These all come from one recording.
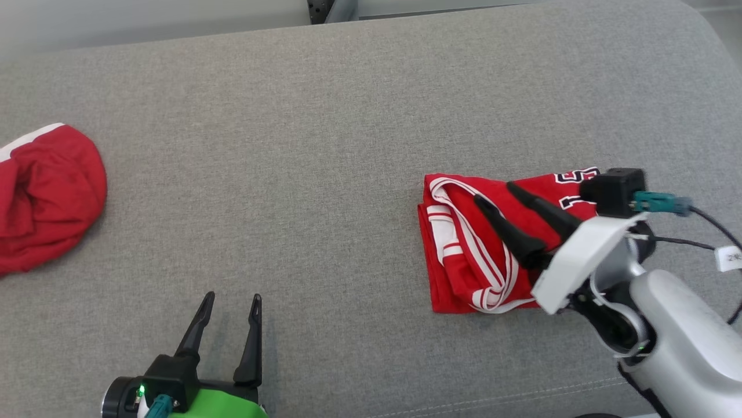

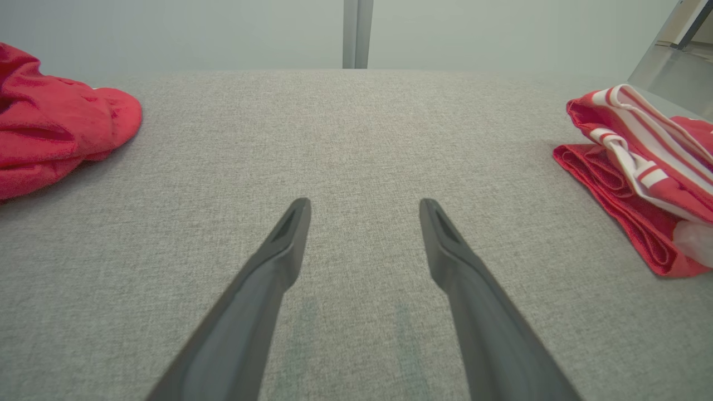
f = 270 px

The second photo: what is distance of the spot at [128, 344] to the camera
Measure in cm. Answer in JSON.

{"estimate_cm": 12}

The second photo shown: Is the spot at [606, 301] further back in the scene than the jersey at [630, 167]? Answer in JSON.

{"estimate": false}

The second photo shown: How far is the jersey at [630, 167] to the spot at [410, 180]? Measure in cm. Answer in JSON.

{"estimate_cm": 16}

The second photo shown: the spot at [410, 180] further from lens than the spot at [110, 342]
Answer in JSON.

{"estimate": true}

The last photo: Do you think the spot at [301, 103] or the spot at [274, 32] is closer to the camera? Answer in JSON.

{"estimate": "spot at [301, 103]"}

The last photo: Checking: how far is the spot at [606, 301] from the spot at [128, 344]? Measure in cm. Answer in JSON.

{"estimate_cm": 26}

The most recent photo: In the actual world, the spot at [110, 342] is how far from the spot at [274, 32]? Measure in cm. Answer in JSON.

{"estimate_cm": 66}

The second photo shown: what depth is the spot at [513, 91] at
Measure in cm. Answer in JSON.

{"estimate_cm": 36}

